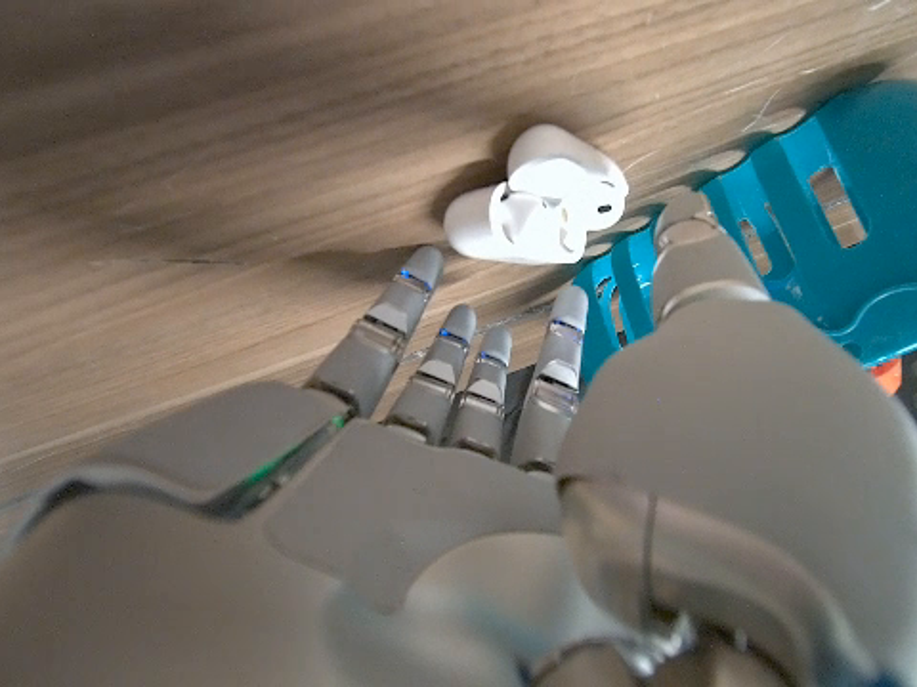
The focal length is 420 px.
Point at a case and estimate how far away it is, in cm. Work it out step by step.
Pixel: (535, 197)
Edges: (507, 177), (584, 254)
Span in pixels = sqrt((584 - 507)^2 + (254 - 177)^2) = 109 px
Actual span: about 3.5 cm
Depth = focal length * actual span / span in pixels = 420 * 3.5 / 109 = 13.5 cm
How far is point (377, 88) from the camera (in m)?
0.100
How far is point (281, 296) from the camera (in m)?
0.174
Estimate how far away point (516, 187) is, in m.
0.132
